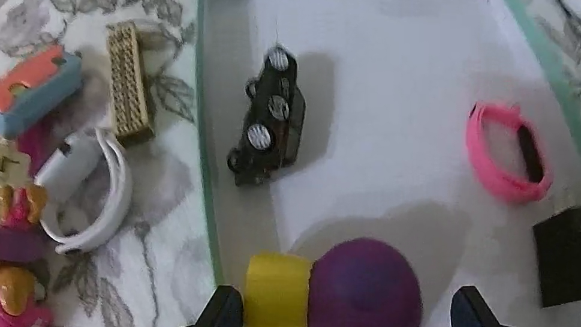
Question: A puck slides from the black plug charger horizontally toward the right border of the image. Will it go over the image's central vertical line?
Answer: no

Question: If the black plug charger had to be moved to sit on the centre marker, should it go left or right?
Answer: left

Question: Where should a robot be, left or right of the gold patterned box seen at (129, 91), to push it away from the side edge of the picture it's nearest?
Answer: left

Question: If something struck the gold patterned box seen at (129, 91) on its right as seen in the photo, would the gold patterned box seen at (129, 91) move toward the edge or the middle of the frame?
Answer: the edge

